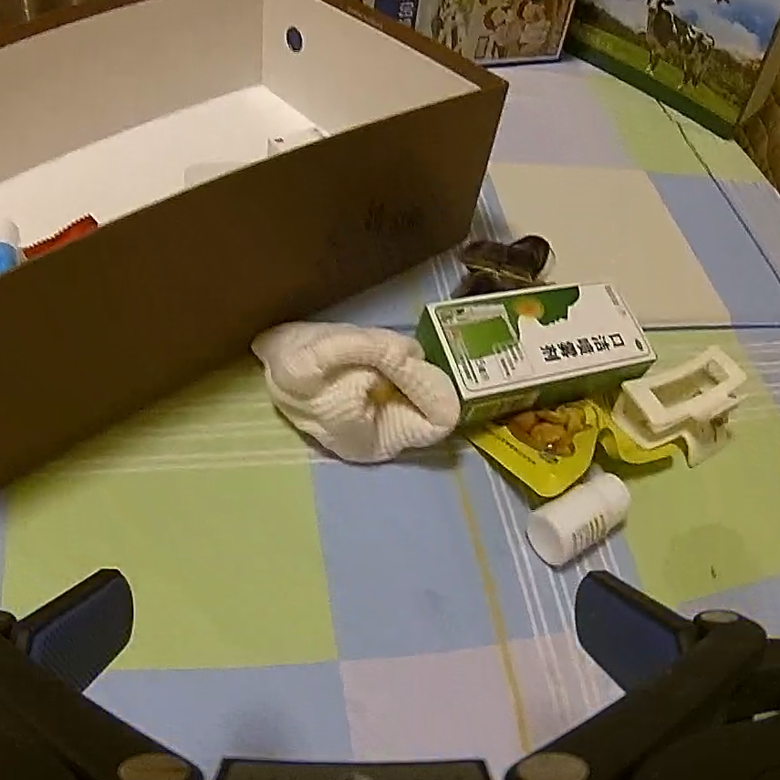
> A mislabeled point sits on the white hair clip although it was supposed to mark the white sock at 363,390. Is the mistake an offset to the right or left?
Right.
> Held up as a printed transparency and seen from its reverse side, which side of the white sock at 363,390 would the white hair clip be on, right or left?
Left.
